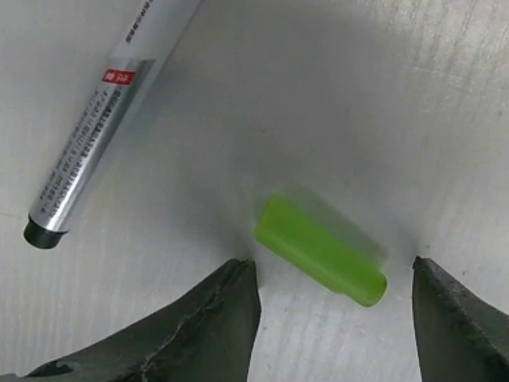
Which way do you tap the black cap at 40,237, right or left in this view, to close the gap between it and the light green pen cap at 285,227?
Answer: Right
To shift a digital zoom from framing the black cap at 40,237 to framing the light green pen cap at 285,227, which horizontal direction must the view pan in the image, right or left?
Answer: Right
